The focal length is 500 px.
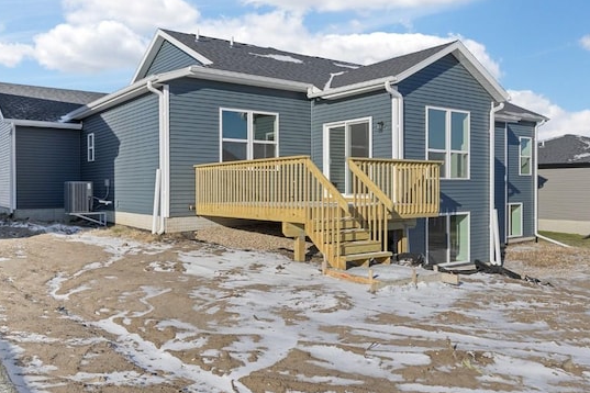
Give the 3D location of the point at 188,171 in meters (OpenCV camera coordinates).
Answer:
(-2.55, -0.59, 11.96)

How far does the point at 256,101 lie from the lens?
1284 cm

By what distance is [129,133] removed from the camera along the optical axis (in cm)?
1345

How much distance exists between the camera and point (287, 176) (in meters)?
9.63

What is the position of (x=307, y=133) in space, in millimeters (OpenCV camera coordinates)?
(326, -1726, 13759)

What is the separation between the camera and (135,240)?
1127 cm

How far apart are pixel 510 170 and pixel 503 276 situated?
12.0m

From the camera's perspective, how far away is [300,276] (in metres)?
7.87

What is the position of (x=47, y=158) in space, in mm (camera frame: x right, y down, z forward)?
(-8424, -1294, 16830)

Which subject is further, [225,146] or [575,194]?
[575,194]

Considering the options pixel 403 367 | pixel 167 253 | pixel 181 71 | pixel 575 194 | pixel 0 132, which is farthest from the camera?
pixel 575 194

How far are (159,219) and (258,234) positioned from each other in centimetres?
237

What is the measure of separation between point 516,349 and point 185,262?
5.53m

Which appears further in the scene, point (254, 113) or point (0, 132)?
point (0, 132)

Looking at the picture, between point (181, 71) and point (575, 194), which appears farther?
point (575, 194)

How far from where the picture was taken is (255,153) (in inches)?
509

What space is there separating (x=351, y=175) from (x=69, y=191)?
8.63m

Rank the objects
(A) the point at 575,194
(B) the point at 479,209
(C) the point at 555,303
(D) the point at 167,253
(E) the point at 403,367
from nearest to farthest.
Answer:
1. (E) the point at 403,367
2. (C) the point at 555,303
3. (D) the point at 167,253
4. (B) the point at 479,209
5. (A) the point at 575,194

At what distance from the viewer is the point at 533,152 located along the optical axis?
20604 mm

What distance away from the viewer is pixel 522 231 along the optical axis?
2017 cm

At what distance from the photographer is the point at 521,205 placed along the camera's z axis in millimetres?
20106

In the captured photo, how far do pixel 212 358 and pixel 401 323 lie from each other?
2.21 metres

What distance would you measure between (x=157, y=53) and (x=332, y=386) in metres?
14.5
